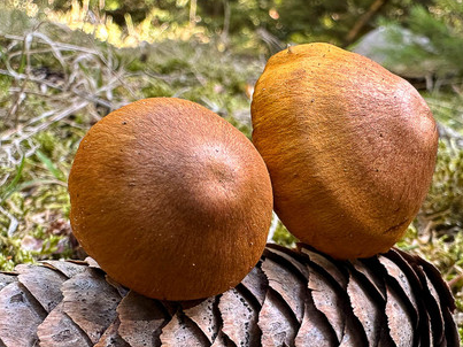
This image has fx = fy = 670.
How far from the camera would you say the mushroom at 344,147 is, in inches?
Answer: 4.6 inches
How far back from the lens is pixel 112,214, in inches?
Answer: 4.1 inches
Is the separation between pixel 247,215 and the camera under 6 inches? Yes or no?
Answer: yes
